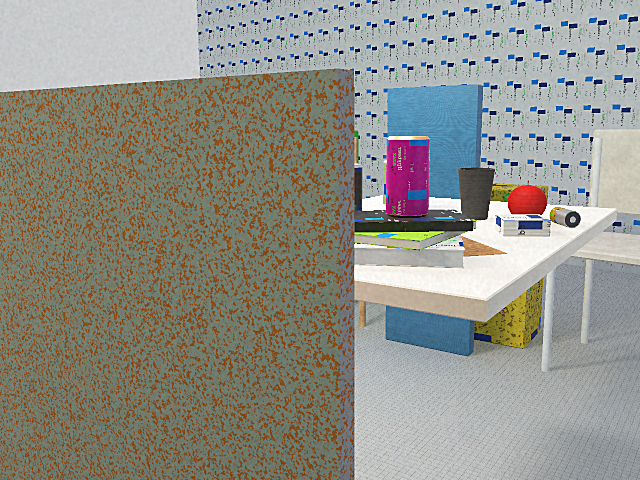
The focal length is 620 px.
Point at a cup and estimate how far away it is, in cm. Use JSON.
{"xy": [475, 191], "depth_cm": 124.6}
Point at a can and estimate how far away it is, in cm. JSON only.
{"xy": [407, 176], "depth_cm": 92.0}
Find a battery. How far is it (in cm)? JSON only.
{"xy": [565, 217], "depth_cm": 115.1}
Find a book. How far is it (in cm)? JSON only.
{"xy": [411, 224], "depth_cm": 90.4}
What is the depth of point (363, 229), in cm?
90.5
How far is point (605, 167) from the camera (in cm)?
235.0
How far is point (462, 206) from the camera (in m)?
1.276
